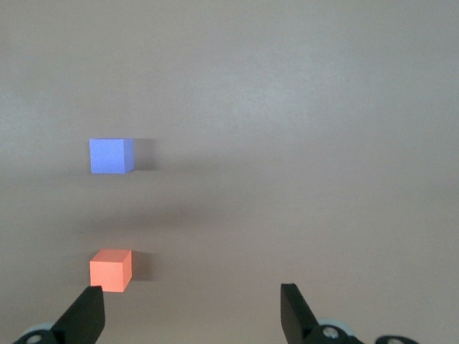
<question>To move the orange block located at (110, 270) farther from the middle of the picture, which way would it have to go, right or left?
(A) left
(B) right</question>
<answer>A</answer>
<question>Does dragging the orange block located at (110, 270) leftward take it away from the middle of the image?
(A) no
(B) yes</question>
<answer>B</answer>
